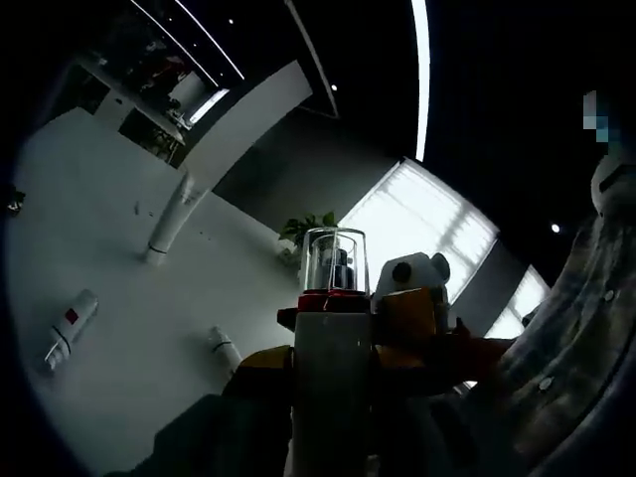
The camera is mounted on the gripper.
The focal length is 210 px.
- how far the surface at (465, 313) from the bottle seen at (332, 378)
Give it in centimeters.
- ~266.0 centimeters
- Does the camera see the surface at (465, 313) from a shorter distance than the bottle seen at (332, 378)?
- no
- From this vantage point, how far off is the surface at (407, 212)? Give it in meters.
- ~2.536 meters
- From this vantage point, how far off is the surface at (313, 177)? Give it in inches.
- ~114.3 inches
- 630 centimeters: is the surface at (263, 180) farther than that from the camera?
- no
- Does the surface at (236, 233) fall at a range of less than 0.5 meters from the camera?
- no
